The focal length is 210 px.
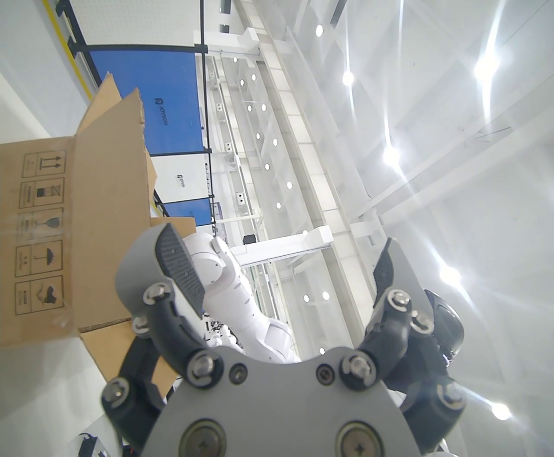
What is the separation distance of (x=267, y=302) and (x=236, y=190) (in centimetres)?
385.5

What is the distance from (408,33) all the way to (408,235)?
370.5 cm

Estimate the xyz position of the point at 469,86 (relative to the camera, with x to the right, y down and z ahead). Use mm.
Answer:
(2853, -2166, 2885)

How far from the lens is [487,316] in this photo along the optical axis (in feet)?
10.225

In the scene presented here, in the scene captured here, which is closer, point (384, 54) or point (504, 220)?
point (504, 220)

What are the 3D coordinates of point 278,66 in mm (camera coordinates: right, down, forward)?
(-127, -4778, 5963)

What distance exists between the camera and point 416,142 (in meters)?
3.789

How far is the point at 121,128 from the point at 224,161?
7.255 meters

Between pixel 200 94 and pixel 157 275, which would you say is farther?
pixel 200 94

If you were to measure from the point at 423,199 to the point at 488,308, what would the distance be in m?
2.092

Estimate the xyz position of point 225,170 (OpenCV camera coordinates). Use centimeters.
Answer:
(-190.6, -194.0, 688.5)

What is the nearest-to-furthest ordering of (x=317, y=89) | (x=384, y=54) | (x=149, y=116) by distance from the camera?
(x=149, y=116), (x=384, y=54), (x=317, y=89)

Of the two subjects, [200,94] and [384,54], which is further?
[384,54]

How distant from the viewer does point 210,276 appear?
1.326 ft

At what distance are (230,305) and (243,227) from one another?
6.505 m

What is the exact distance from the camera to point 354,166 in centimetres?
474.7

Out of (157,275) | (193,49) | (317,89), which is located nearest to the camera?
(157,275)

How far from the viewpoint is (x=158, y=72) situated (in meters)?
1.952

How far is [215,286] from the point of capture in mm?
427

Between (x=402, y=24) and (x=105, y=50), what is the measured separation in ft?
15.079

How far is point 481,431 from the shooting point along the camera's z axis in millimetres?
3076

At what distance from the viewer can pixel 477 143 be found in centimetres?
309.5

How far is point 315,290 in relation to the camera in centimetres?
583.7
